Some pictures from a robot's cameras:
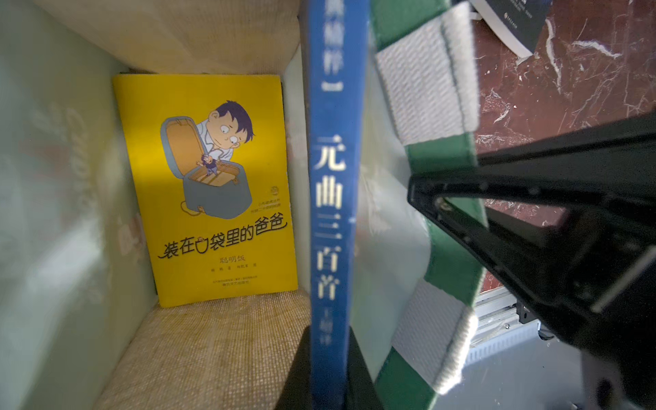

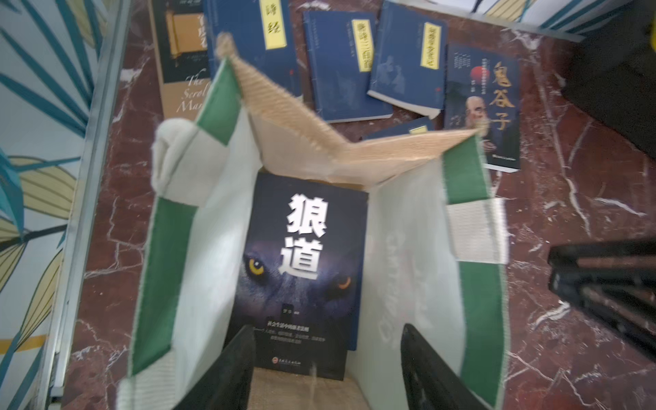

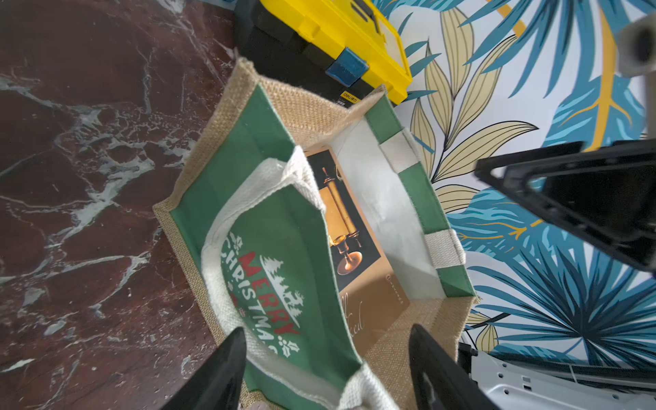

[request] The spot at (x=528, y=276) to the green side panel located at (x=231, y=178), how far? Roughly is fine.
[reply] 0.69 meters
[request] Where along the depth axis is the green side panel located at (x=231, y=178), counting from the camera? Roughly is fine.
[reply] 0.18 meters
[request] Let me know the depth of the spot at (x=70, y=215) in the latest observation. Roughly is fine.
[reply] 0.23 meters
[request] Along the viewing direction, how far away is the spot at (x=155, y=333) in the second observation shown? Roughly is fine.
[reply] 0.12 meters
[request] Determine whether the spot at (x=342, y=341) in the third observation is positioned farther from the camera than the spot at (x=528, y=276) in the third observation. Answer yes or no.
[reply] No
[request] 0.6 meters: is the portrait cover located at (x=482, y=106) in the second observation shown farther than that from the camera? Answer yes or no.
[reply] No
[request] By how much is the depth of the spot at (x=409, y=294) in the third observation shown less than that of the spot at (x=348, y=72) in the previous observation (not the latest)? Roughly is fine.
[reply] 0.09 meters
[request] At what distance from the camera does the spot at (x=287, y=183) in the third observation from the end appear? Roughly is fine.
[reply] 0.24 meters
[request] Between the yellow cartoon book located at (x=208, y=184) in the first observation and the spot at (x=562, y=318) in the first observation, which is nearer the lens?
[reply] The spot at (x=562, y=318) in the first observation
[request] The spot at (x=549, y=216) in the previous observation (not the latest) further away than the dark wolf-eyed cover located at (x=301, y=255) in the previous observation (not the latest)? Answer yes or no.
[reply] Yes
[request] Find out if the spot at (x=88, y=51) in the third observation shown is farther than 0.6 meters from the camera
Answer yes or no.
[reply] No
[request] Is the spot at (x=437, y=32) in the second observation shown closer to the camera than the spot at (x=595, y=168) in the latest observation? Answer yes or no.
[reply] No
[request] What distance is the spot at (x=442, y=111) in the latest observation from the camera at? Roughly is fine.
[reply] 0.56 meters
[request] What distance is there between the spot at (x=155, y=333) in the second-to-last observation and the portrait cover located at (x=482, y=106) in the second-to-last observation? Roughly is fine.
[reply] 0.53 meters
